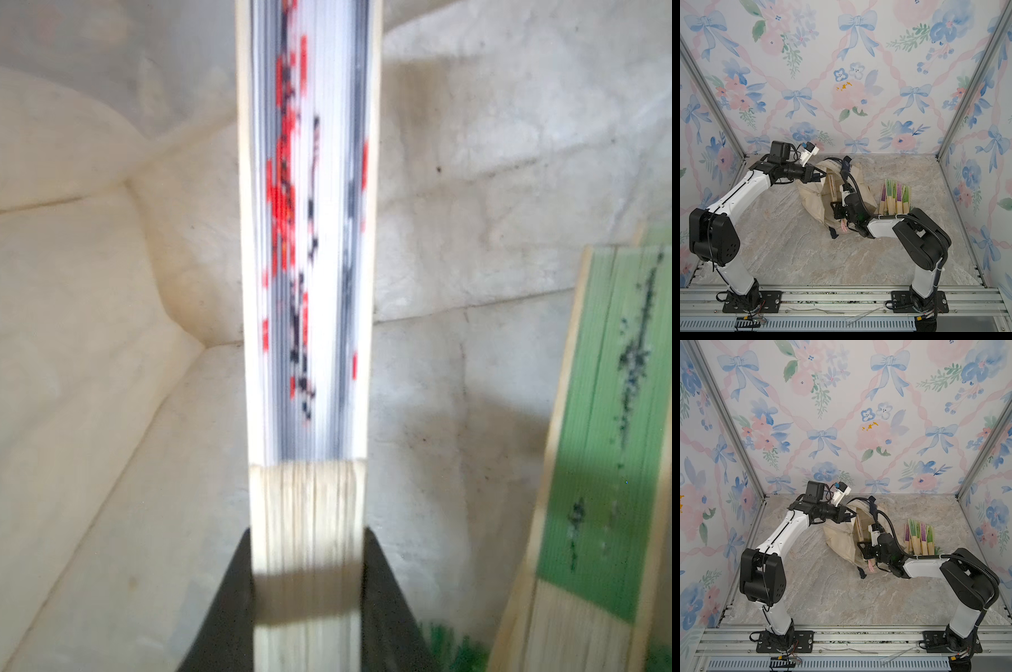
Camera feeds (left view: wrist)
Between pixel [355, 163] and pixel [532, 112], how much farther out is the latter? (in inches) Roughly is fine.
About 3 in.

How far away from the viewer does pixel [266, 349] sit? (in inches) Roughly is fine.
About 3 in.

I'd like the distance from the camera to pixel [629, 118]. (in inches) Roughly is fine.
About 5 in.

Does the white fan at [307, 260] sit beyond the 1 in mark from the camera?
Yes.

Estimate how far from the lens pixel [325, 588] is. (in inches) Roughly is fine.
About 3 in.

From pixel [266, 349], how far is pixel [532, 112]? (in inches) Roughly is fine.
About 5 in.

